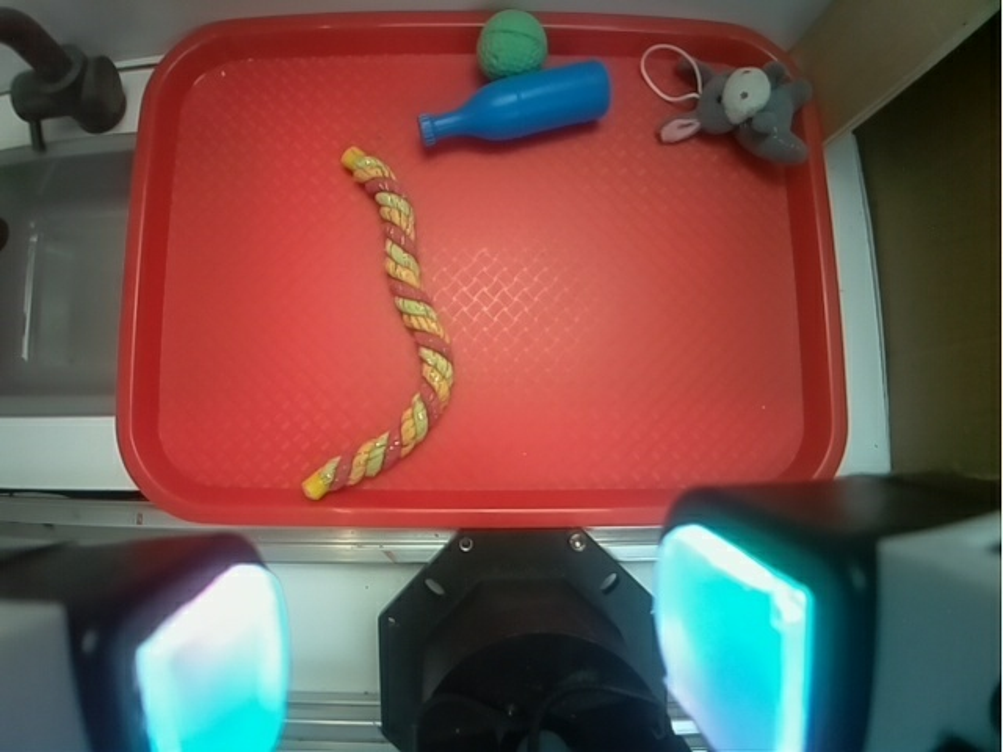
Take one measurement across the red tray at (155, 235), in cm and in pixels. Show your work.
Physical size: about 40.8 cm
Edges: (126, 270), (834, 270)
Size in the image = 834 - 126 = 708 px
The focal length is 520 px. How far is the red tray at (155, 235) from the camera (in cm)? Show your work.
Distance from the camera = focal length * physical size / size in the image = 520 * 40.8 / 708 = 30.0 cm
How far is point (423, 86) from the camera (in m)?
0.309
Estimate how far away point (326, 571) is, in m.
0.288
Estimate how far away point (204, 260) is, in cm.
29.5
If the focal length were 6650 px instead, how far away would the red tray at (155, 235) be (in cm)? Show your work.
Distance from the camera = focal length * physical size / size in the image = 6650 * 40.8 / 708 = 383.2 cm
